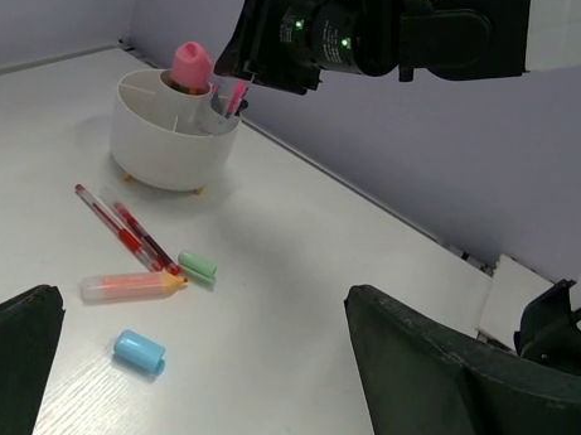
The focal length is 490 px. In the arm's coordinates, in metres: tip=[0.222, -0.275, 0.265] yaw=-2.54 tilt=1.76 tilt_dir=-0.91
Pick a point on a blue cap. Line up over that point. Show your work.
Blue cap: pixel (140, 352)
Going straight down, the gripper lands: below the image
Gap right in the image ≈ 0.001 m
Gap up in the image ≈ 0.152 m
Image right, in the arm's axes = (cos(yaw), sin(yaw)) = (cos(-2.54), sin(-2.54)) = (-0.824, -0.566)
Image up, in the arm's axes = (-sin(yaw), cos(yaw)) = (0.566, -0.824)
Move = gap right × image right + gap up × image up = 0.001 × (-0.824, -0.566) + 0.152 × (0.566, -0.824) = (0.085, -0.126) m
New position = tip + move = (0.222, -0.275) + (0.085, -0.126) = (0.307, -0.401) m
Distance to move = √(0.085² + (-0.126)²) = 0.152 m
Already lined up (within 0.02 m)? 0.152 ≥ 0.02, so no
